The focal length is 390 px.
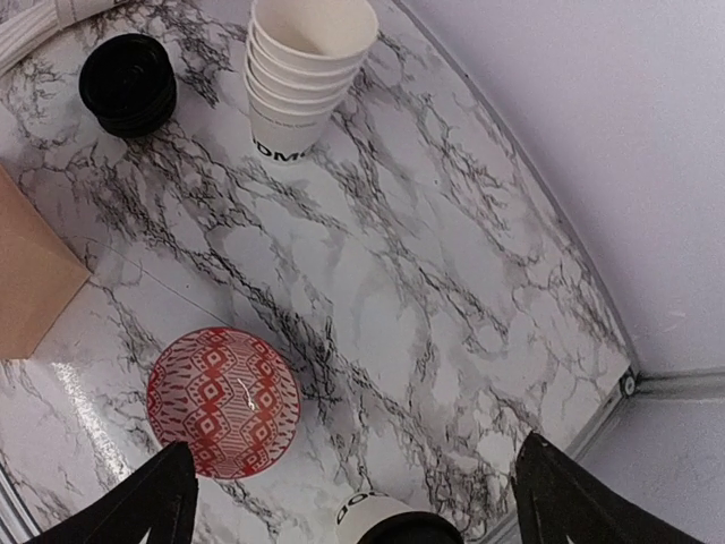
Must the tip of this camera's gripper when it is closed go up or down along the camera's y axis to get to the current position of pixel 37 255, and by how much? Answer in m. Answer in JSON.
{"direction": "up", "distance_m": 0.062}

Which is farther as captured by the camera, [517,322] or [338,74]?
[517,322]

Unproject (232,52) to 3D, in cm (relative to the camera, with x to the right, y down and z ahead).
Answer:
(-14.4, -25.8, 40.2)

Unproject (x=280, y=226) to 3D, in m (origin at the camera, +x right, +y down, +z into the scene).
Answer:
(-0.070, -0.041, 0.369)

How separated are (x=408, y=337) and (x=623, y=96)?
35.7cm

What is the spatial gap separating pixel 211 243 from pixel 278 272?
6.9 cm

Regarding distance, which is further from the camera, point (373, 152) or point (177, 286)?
point (373, 152)

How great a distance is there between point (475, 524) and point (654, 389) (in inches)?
13.72

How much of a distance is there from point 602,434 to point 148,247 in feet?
2.019

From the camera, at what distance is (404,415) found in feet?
1.170

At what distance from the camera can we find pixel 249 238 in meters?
0.358

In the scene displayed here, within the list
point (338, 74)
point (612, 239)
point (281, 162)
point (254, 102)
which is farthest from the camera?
point (612, 239)

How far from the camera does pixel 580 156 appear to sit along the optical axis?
425 millimetres

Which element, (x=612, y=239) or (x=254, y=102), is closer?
(x=254, y=102)

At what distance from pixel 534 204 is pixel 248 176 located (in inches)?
13.75

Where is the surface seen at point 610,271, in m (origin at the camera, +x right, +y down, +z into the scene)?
(0.358, 0.003, 0.465)

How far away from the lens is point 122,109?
0.947ft

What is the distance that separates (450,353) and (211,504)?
0.902 ft

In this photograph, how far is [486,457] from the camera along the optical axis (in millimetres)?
368

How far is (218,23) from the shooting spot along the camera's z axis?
0.408m

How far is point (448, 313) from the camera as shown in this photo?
393 mm

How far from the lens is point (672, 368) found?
427 mm

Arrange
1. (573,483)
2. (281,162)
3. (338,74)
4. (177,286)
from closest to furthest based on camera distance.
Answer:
(573,483) → (338,74) → (177,286) → (281,162)

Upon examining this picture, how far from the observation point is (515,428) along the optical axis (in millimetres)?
384

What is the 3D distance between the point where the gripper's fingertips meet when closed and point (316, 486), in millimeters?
272

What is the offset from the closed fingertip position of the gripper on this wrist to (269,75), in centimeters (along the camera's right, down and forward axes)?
(-5.9, -18.5, 14.9)

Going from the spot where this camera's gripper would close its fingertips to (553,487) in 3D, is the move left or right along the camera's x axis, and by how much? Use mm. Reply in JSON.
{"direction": "right", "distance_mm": 45}
